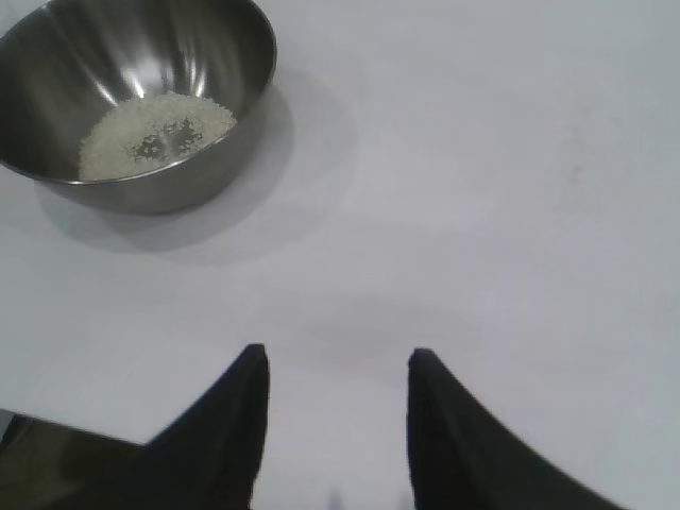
Input: Which of the point at [73, 209] or the point at [206, 148] is the shorter distance from the camera?
Output: point at [206, 148]
Input: Is the camera more than 0.3 m away from the point at [344, 230]? Reply YES or NO.
Output: YES
Input: Tell me the distance between the point at [192, 207] and the point at [633, 216]. In metres, please. Number only.
Output: 0.313
Input: Q: distance between the point at [73, 209] and the point at [344, 230]? In metres, please. Number only.
Output: 0.203
